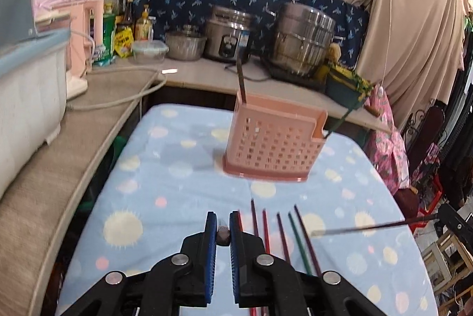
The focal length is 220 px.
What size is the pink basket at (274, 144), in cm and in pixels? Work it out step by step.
Actual size ~ 15.8 cm
Edges: (267, 179), (284, 100)
Apparent size = sqrt((284 - 267)**2 + (179 - 100)**2) = 81 px
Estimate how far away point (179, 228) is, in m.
0.307
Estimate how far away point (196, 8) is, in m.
0.970
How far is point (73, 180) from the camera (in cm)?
25.2
